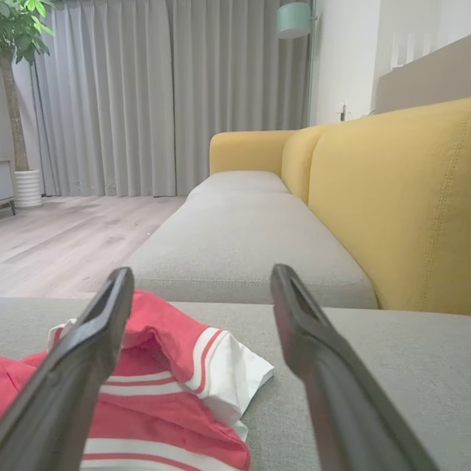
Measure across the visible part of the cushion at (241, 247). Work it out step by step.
True size ≈ 50.6 cm
Edges: (144, 244), (346, 251)
Size in pixels = √((346 - 144)² + (251 - 244)²) = 202 px
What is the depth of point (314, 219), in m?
1.136
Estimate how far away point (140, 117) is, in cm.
379.9
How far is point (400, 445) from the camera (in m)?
0.056
